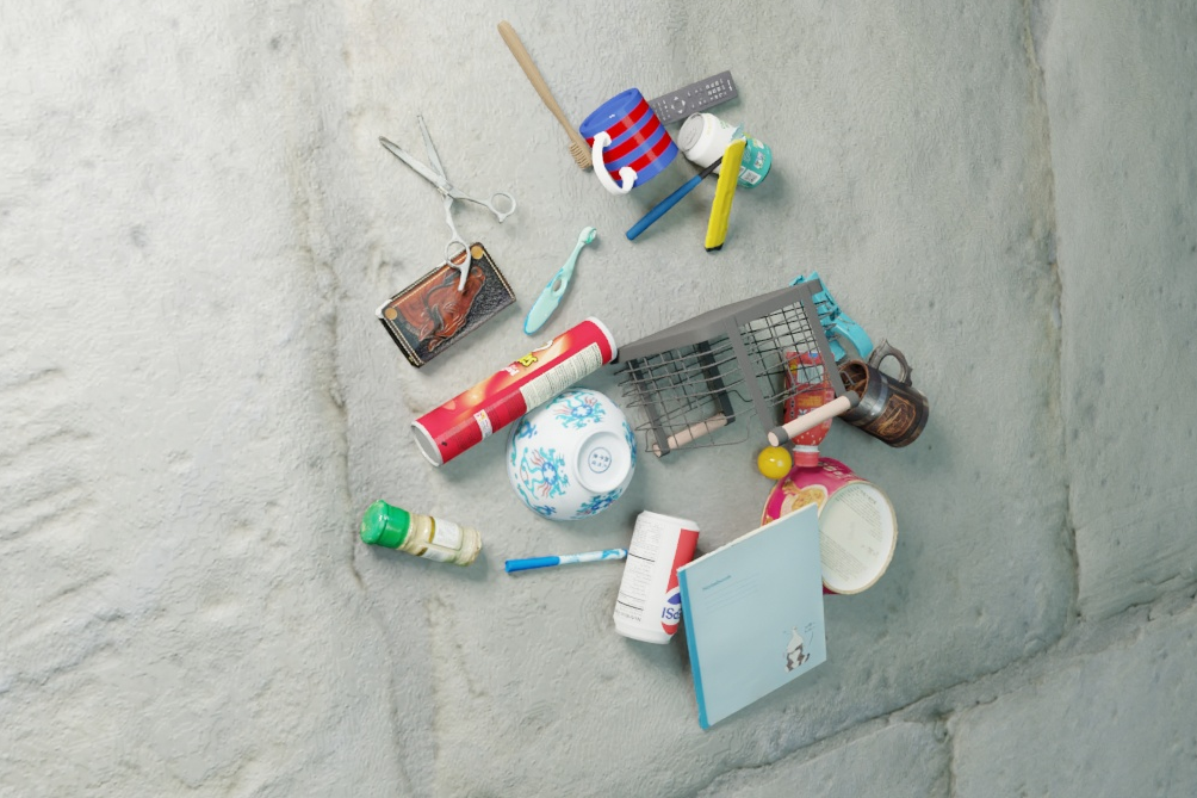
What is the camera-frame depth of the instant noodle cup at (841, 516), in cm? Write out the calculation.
Edge pixels: (789, 472), (885, 572)
True span across the view ≈ 16.9 cm
Span in the image = √((885 - 789)² + (572 - 472)²) = 139 px
Focal length ≈ 1090 px
Depth = focal length · true span / span in the image = 1090 · 16.9 / 139 = 132.5 cm
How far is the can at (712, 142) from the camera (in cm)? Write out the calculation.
Edge pixels: (680, 128), (770, 171)
True span across the view ≈ 11.1 cm
Span in the image = √((770 - 680)² + (171 - 128)²) = 100 px
Depth = focal length · true span / span in the image = 1090 · 11.1 / 100 = 121.0 cm
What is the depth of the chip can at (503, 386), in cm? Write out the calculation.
Edge pixels: (419, 447), (612, 334)
True span across the view ≈ 22.3 cm
Span in the image = √((612 - 419)² + (447 - 334)²) = 224 px
Depth = focal length · true span / span in the image = 1090 · 22.3 / 224 = 108.5 cm
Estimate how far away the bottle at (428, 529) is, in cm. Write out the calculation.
Edge pixels: (362, 518), (478, 554)
True span across the view ≈ 11.7 cm
Span in the image = √((478 - 362)² + (554 - 518)²) = 121 px
Depth = focal length · true span / span in the image = 1090 · 11.7 / 121 = 105.4 cm
